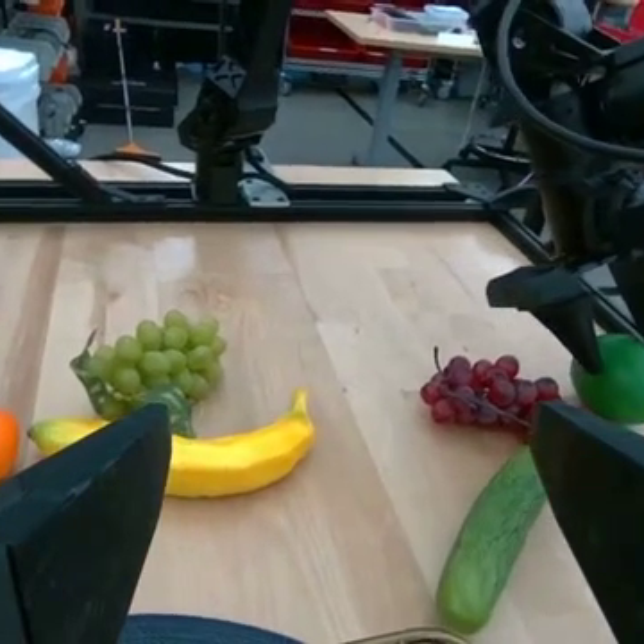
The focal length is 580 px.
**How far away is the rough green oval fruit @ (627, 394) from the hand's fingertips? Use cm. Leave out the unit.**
39.8

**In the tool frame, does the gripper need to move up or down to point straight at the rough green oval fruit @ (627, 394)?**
down

